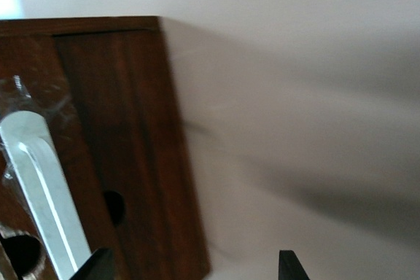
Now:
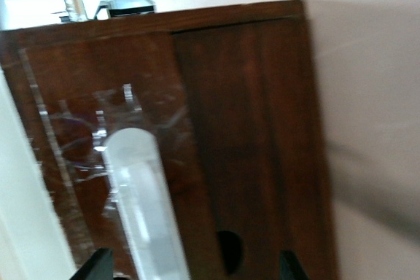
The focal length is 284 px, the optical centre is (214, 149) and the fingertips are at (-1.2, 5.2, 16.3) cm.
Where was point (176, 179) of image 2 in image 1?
[64, 151]
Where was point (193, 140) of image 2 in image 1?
[77, 121]
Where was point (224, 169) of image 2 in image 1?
[105, 143]
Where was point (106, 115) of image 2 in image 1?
out of view
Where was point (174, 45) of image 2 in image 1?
[56, 46]
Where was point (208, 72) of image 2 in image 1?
[86, 68]
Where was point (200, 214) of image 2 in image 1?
[88, 179]
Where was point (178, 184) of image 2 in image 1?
[67, 155]
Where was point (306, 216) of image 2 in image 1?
[172, 177]
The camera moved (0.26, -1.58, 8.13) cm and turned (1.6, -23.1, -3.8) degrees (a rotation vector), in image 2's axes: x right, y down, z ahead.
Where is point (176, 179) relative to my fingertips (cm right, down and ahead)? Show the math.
In image 1: (64, 151)
Lens distortion: small
Corrected for the turn = (64, 151) rotated by (-1.6, 23.1, 3.8) degrees = (190, 153)
Shift in y = 153 - 179 = -26 px
Pixels from centre = 153 - 149 = 4 px
Depth = (focal length * move down - pixels from centre * move ahead) / shift = (284 * (-1.58) - 4 * 8.13) / (-26) = (-448.72 - 32.52) / (-26) = -481.24 / (-26) = 18.5 cm
Right of the camera = (x - centre x) * depth / focal length = (176 - 214) * 18.5 / 284 = -2.5 cm
Down from the camera = (y - centre y) * depth / focal length = (179 - 149) * 18.5 / 284 = 2.0 cm
Offset = (right, down, depth) - fingertips = (-2.5, 2.0, 18.5) - (-1.2, 5.2, 16.3) = (-1.3, -3.2, 2.2) cm
Would the fingertips close on that exact spot? no
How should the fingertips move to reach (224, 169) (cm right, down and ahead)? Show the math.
In image 1: (105, 143)
Lens distortion: small
Corrected for the turn = (105, 143) rotated by (-1.6, 23.1, 3.8) degrees = (225, 148)
Shift in y = 148 - 169 = -21 px
Pixels from centre = 148 - 149 = -1 px
Depth = (focal length * move down - pixels from centre * move ahead) / shift = (284 * (-1.58) - (-1) * 8.13) / (-21) = (-448.72 - (-8.13)) / (-21) = -440.59 / (-21) = 21.0 cm
Right of the camera = (x - centre x) * depth / focal length = (224 - 214) * 21.0 / 284 = 0.7 cm
Down from the camera = (y - centre y) * depth / focal length = (169 - 149) * 21.0 / 284 = 1.5 cm
Offset = (right, down, depth) - fingertips = (0.7, 1.5, 21.0) - (-1.2, 5.2, 16.3) = (1.9, -3.7, 4.7) cm
Would the fingertips close on that exact spot? no
